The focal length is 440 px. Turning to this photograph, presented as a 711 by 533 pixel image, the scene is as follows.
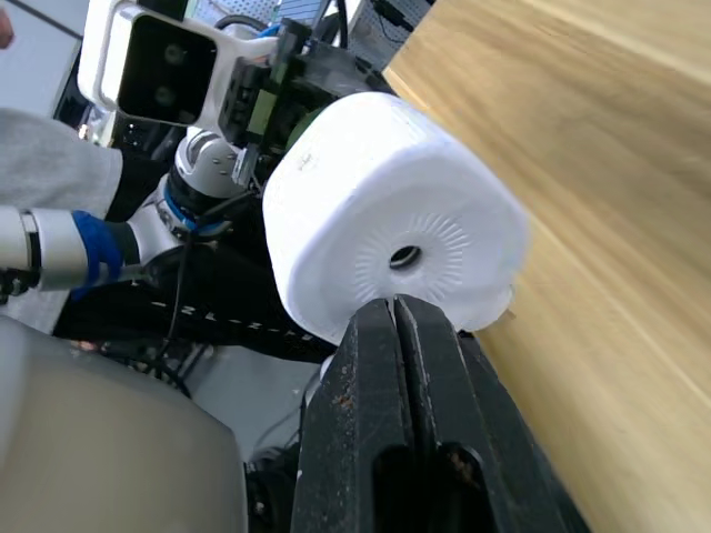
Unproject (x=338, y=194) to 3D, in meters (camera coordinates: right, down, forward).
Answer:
(-0.004, -0.014, 0.088)

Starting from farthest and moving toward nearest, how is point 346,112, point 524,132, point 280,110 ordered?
point 524,132 → point 280,110 → point 346,112

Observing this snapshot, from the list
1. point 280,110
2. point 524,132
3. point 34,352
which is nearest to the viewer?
point 280,110

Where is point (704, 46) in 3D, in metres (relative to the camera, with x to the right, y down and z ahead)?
(0.233, -0.148, 0.282)

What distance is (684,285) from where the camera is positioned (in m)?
0.25

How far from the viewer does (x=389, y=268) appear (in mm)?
100

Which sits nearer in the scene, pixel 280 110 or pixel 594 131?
pixel 280 110

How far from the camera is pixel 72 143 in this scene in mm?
726

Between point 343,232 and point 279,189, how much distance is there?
0.105 ft

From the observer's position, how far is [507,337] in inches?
12.65

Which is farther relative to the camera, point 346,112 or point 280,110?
point 280,110

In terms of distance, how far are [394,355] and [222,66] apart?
0.546 feet

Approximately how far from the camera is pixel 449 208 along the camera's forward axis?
0.09m

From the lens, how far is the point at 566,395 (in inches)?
10.90

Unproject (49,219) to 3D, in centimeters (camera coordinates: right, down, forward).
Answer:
(-24.4, -3.7, 33.6)

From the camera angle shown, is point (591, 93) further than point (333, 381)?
Yes

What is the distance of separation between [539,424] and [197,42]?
0.29 meters

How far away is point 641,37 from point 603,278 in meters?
0.19

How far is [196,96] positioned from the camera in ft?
0.61

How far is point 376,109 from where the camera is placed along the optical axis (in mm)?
99

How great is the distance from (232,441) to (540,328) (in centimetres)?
25.9

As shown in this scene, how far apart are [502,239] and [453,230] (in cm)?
1.4

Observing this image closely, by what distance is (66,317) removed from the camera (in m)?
0.63
